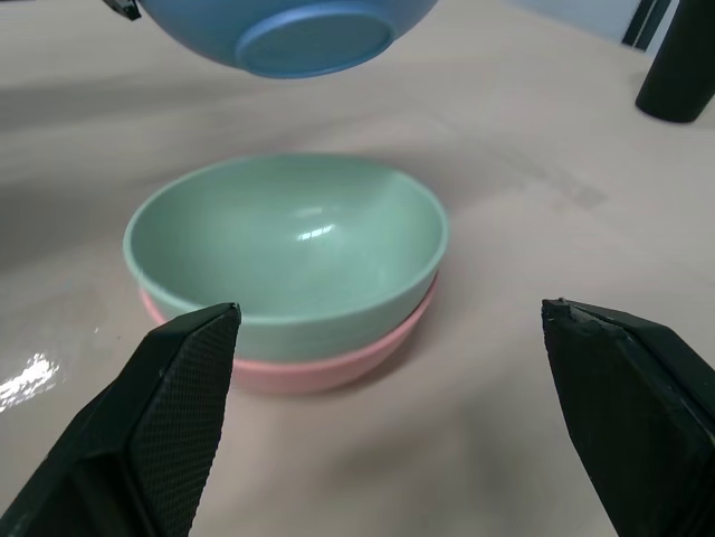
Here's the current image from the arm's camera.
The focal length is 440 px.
### Need depth of pixel [346, 405] from the camera. I need it in mm. No need to be exact. Format: JSON
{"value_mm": 204}

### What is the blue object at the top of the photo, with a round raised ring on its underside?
A blue bowl

### How far into the scene is the pink bowl at [336, 363], counting from the camera? I need it in mm. No need to be exact. Format: JSON
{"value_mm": 165}

### What's the distance to pixel [306, 416] from the camera position? I need it in mm. No need to be exact. Format: JSON
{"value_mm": 199}

### Compare pixel [665, 516] with pixel [355, 424]: which one is closer to the camera? Format: JSON
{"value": "pixel [665, 516]"}

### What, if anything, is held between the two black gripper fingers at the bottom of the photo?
The two fingers are open and have nothing held between them.

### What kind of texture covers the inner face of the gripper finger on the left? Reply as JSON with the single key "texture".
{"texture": "fine grid of small bumps"}

